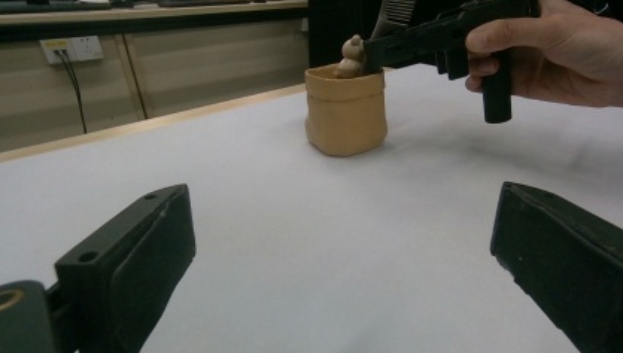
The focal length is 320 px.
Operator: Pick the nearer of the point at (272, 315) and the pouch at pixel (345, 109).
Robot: point at (272, 315)
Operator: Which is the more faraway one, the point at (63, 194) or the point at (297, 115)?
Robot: point at (297, 115)
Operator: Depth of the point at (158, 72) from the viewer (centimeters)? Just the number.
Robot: 138.6
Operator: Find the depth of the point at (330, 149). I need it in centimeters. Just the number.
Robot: 32.1
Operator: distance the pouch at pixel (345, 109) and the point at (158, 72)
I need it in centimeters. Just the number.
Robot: 134.6
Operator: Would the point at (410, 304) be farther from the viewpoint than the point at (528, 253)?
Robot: Yes
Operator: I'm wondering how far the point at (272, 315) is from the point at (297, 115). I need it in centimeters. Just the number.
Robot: 29.5
